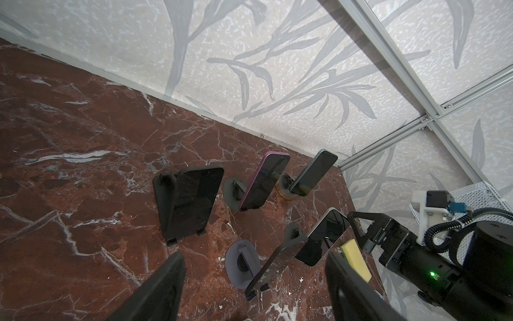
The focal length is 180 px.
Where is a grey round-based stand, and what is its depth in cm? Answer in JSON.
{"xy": [241, 259], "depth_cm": 38.1}
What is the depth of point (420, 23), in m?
0.416
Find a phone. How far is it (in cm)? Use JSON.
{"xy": [314, 172], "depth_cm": 48.4}
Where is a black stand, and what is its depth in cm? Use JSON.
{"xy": [234, 187], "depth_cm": 45.7}
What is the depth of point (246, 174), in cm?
50.5
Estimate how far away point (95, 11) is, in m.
0.336
